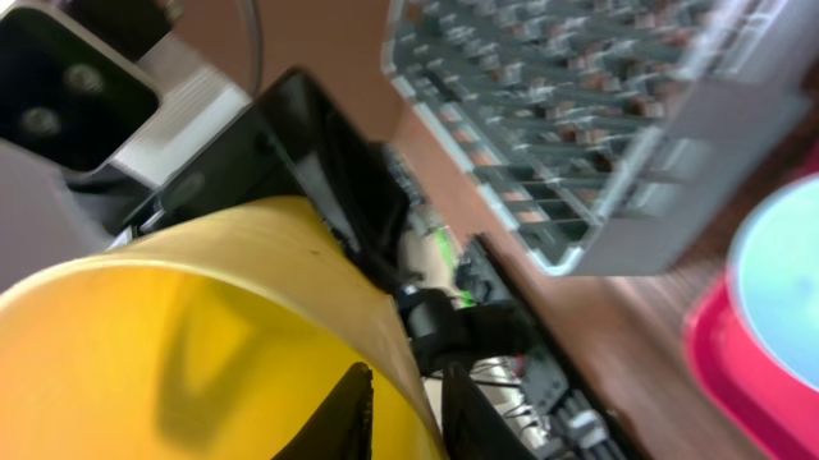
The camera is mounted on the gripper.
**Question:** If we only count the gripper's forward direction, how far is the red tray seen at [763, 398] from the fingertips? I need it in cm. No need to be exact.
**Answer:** 14 cm

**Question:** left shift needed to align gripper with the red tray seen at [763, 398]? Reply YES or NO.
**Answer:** NO

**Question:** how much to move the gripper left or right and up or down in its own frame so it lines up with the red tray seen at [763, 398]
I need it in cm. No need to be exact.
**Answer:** right by 24 cm / down by 15 cm

